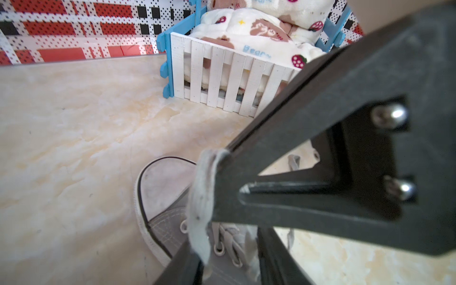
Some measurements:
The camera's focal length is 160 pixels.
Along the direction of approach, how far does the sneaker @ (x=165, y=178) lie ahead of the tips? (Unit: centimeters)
Something like 6.1 cm.
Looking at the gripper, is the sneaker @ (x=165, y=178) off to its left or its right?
Left, no doubt.
